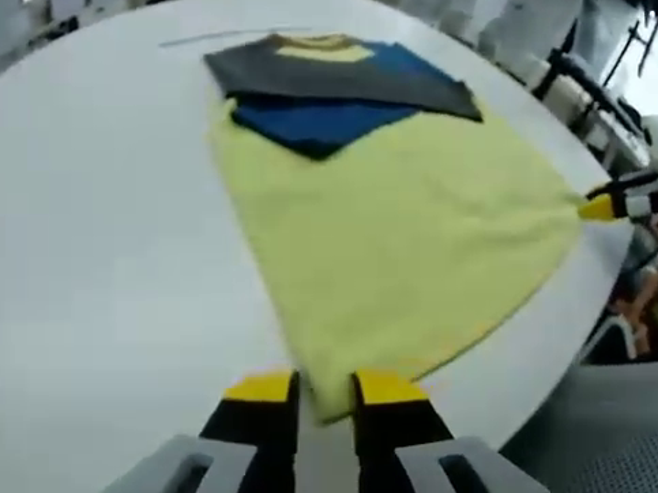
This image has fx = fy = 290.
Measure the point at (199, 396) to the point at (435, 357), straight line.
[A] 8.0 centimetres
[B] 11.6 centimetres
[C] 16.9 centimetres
B

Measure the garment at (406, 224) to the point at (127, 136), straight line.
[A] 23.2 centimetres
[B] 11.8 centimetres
A

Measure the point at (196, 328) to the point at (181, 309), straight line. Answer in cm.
1.3 centimetres

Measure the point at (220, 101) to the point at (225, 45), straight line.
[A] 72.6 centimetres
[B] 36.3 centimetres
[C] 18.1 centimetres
C

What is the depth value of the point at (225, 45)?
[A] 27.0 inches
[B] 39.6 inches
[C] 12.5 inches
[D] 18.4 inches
C

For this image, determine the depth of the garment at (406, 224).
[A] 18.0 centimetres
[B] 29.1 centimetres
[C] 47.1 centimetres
A

